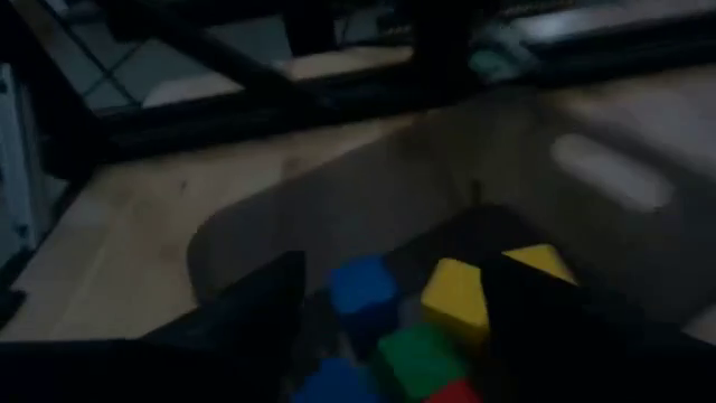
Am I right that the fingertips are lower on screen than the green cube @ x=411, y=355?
No
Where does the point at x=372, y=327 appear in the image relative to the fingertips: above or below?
Below
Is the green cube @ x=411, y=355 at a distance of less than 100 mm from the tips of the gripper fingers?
Yes
